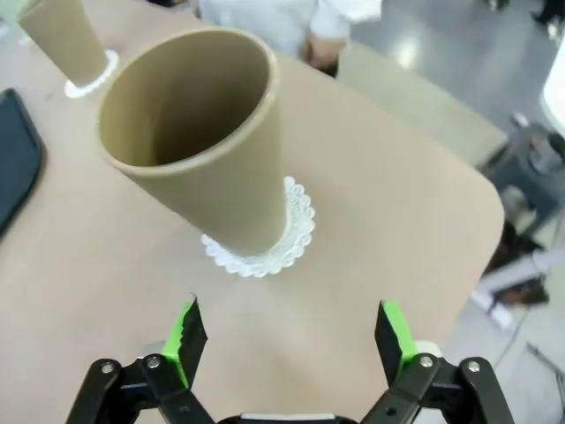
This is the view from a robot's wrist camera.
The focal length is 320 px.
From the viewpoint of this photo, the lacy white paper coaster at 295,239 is 0.256 m away.
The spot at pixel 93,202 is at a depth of 0.293 m.
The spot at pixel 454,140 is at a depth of 1.293 m.
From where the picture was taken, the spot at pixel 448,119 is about 1.342 m away.
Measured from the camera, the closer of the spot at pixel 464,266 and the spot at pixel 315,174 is the spot at pixel 464,266.
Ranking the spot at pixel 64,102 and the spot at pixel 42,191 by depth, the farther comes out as the spot at pixel 64,102.
